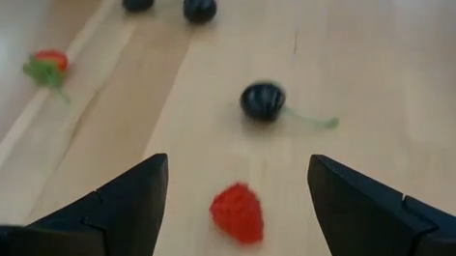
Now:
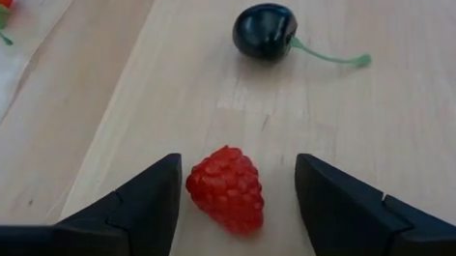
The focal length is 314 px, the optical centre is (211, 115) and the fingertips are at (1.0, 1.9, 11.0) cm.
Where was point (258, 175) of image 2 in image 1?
[260, 203]
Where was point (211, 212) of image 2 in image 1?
[226, 230]
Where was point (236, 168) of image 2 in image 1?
[245, 197]
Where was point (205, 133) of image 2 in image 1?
[220, 173]
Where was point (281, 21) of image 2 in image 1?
[275, 95]
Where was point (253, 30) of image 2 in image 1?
[255, 100]
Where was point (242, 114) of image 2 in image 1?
[246, 160]
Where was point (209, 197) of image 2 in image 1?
[225, 219]
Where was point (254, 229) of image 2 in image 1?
[258, 243]
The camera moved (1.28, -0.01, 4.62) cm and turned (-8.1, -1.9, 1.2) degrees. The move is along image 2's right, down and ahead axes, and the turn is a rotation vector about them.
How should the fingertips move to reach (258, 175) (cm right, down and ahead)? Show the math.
In image 1: (260, 203)
Lens distortion: small
Without the rotation = (260, 203) rotated by (8.1, 1.9, -1.2) degrees = (271, 156)
Parallax in y = 156 - 175 = -19 px
Pixels from centre = 156 - 115 = 41 px
Depth = (focal length × move down - pixels from centre × move ahead) / parallax = (314 × (-0.01) - 41 × 4.62) / (-19) = (-3.14 - 189.42) / (-19) = -192.56 / (-19) = 10.1 cm
Right of the camera = (x - centre x) × depth / focal length = (258 - 211) × 10.1 / 314 = 1.5 cm
Down from the camera = (y - centre y) × depth / focal length = (175 - 115) × 10.1 / 314 = 1.9 cm
Offset = (right, down, depth) - fingertips = (1.5, 1.9, 10.1) - (1.0, 1.9, 11.0) = (0.5, 0.0, -0.9) cm
Between the fingers? yes
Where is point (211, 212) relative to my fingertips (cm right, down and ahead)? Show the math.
In image 1: (226, 230)
Lens distortion: small
Without the rotation = (226, 230) rotated by (8.1, 1.9, -1.2) degrees = (238, 182)
Parallax in y = 182 - 212 = -30 px
Pixels from centre = 182 - 115 = 67 px
Depth = (focal length × move down - pixels from centre × move ahead) / parallax = (314 × (-0.01) - 67 × 4.62) / (-30) = (-3.14 - 309.54) / (-30) = -312.68 / (-30) = 10.4 cm
Right of the camera = (x - centre x) × depth / focal length = (211 - 211) × 10.4 / 314 = 0.0 cm
Down from the camera = (y - centre y) × depth / focal length = (212 - 115) × 10.4 / 314 = 3.2 cm
Offset = (right, down, depth) - fingertips = (0.0, 3.2, 10.4) - (1.0, 1.9, 11.0) = (-1.0, 1.3, -0.6) cm
Between the fingers? maybe
